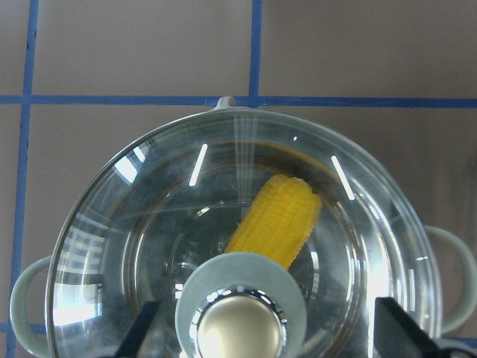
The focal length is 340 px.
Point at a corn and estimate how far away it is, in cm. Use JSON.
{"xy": [276, 229], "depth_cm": 25.4}
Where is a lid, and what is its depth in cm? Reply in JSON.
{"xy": [162, 209], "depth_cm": 28.5}
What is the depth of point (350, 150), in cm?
21.9
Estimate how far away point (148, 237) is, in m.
0.285
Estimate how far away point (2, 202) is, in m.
0.359
